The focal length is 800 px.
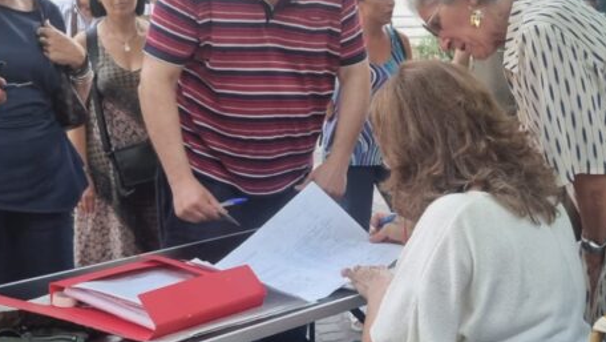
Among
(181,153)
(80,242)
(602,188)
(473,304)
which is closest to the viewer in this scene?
(473,304)

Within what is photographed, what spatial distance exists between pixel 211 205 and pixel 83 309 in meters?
0.61

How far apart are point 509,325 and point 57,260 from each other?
146cm

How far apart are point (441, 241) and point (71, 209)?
1.37 metres

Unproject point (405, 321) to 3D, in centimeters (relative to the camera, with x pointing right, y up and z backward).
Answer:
(18, -27, -145)

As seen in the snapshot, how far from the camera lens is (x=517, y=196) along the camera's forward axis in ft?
4.92

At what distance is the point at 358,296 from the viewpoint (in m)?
1.72

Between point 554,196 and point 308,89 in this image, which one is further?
point 308,89

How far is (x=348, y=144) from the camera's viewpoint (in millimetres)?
2409

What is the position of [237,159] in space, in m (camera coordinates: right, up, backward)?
(-0.19, 0.04, -2.33)

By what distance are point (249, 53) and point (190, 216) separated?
1.60 ft

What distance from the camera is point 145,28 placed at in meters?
3.69

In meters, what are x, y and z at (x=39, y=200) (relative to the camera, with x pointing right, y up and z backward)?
(-0.74, -0.08, -2.34)

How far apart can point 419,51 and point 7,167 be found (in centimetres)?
1179

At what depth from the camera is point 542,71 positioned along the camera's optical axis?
1.67m

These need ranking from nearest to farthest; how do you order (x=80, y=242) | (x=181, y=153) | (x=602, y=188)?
(x=602, y=188) → (x=181, y=153) → (x=80, y=242)

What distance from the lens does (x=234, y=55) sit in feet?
7.45

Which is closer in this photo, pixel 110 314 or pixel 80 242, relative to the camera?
pixel 110 314

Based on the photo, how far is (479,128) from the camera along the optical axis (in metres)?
1.57

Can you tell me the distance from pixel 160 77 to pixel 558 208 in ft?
3.81

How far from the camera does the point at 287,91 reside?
2.31 metres

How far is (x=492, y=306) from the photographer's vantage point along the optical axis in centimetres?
145

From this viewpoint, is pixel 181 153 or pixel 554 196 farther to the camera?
pixel 181 153
